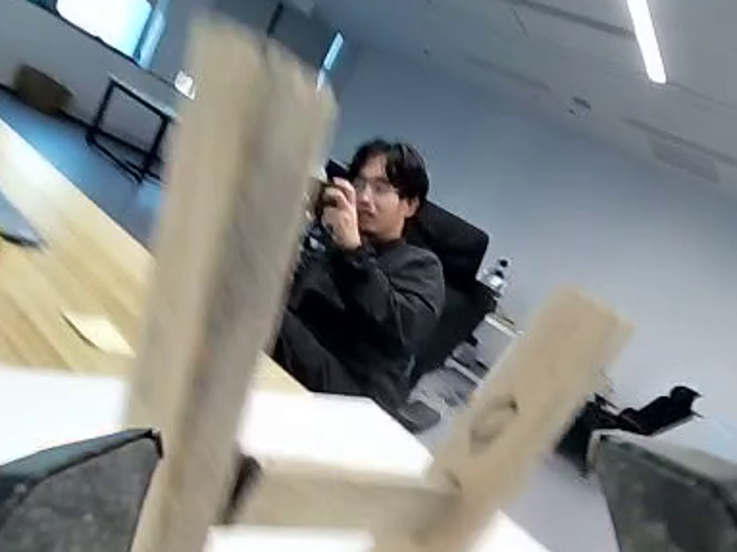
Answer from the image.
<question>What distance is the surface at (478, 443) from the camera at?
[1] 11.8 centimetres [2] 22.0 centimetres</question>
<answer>[2] 22.0 centimetres</answer>
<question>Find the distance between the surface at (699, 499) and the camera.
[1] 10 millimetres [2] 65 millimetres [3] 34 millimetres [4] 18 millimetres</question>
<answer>[2] 65 millimetres</answer>
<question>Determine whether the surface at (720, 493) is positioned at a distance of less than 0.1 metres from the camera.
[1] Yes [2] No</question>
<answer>[1] Yes</answer>
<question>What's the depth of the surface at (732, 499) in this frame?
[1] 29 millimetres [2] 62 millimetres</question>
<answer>[2] 62 millimetres</answer>
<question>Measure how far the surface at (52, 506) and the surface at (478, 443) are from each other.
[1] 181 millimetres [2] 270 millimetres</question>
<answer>[1] 181 millimetres</answer>
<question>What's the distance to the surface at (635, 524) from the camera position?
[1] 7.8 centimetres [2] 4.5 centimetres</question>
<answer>[1] 7.8 centimetres</answer>
